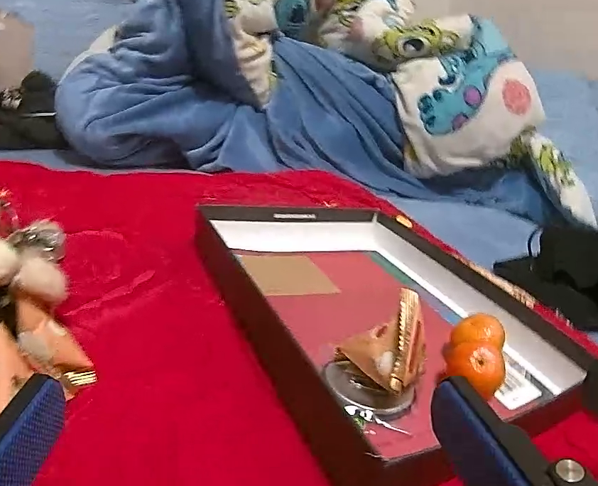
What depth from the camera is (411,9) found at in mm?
1047

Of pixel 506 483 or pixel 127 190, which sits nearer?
pixel 506 483

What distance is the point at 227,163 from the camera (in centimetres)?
75.1

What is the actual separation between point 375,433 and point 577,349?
17.9 centimetres

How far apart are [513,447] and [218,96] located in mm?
823

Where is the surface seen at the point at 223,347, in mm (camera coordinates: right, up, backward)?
(-48, -67, -270)

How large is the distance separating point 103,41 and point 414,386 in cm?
87.5

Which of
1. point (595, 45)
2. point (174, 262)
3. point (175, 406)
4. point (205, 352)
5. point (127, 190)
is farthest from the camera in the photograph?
point (595, 45)

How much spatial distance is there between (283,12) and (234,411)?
88.8 cm

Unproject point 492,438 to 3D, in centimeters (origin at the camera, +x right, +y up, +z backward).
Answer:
(4.2, -4.1, -7.9)

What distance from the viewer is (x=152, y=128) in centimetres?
70.7

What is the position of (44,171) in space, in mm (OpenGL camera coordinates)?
(-352, 102, -526)

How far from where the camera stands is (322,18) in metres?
1.070

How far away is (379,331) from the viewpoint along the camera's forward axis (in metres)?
0.237

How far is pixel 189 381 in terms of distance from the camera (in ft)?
0.757

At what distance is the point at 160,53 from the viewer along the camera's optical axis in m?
0.706

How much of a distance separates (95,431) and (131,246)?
0.778 feet

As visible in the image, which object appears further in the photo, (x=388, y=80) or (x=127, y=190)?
(x=388, y=80)

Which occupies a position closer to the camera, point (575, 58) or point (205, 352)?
point (205, 352)

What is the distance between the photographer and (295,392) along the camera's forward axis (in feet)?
0.709

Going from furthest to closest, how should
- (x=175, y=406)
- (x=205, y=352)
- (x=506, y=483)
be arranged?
(x=205, y=352)
(x=175, y=406)
(x=506, y=483)

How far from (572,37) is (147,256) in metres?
1.186

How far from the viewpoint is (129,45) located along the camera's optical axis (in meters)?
0.707
